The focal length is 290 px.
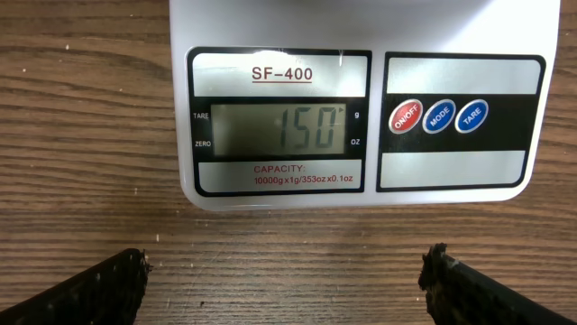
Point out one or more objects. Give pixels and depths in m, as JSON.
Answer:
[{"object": "scale", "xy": [361, 36], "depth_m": 0.109}]

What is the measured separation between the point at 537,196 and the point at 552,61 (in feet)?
0.22

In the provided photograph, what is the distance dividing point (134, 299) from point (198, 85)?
7.4 centimetres

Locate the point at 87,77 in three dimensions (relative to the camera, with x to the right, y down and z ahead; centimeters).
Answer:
(-8.4, -3.6, 12.1)

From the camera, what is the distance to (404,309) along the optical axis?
5.75 inches

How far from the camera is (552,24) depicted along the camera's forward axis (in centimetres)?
11.7

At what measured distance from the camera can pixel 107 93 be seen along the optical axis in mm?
123

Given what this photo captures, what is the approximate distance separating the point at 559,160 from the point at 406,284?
0.331 feet

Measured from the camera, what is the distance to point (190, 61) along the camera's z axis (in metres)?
0.10

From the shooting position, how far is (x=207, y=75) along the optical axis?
0.11 meters

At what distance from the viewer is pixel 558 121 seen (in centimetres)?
14.6

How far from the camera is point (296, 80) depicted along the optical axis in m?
0.11

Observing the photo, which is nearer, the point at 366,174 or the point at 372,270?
the point at 366,174

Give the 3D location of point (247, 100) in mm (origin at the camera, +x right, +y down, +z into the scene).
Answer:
(-16, -23, 110)

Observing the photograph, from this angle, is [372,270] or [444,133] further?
[372,270]

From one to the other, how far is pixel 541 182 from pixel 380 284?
98 millimetres

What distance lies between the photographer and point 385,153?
12.0cm
